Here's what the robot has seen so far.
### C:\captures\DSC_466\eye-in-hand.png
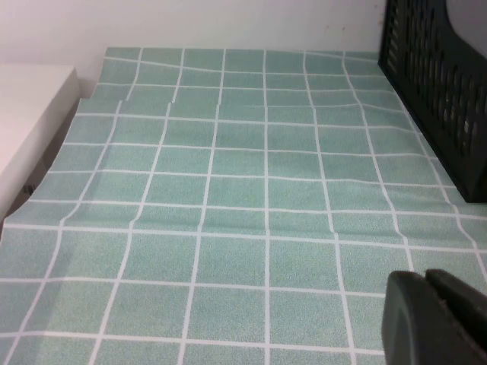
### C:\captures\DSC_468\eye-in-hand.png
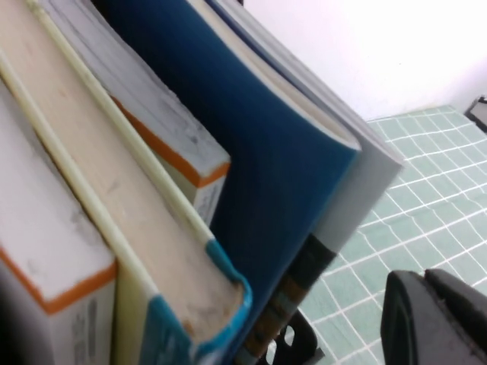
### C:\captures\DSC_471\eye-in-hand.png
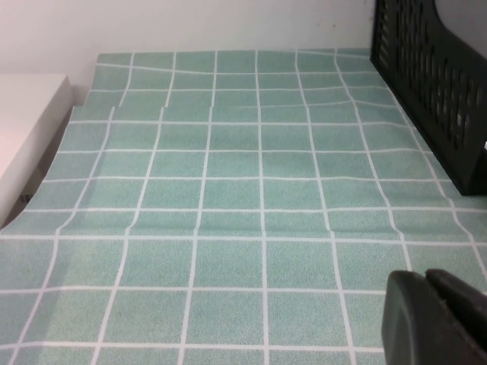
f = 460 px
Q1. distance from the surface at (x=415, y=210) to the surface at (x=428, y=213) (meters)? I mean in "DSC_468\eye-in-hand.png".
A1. 0.024 meters

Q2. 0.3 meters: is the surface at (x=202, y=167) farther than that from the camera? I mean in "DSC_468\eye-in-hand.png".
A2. no

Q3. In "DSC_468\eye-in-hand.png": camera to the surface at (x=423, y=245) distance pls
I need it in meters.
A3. 0.647 meters

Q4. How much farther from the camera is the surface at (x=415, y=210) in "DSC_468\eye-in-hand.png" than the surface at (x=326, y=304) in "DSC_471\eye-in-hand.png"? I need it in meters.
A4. 0.403 meters

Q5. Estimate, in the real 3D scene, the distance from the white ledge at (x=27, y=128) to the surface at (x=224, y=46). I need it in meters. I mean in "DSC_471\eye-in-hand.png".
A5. 0.257 meters

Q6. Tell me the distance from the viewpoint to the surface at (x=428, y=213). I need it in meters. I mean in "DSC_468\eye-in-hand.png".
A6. 0.708 meters

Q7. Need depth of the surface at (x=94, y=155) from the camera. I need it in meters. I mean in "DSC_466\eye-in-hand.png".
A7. 0.420 meters

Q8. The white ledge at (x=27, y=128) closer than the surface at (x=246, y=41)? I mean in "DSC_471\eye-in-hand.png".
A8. yes

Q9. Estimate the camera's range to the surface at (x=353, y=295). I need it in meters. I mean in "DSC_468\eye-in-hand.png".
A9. 0.536 meters

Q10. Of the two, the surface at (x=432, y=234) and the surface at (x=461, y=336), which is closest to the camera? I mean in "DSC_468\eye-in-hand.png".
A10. the surface at (x=461, y=336)

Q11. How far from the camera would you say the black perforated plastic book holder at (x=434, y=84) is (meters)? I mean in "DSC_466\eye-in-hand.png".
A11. 0.438 meters

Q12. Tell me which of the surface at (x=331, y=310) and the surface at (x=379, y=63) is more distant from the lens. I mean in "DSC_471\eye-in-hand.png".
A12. the surface at (x=379, y=63)

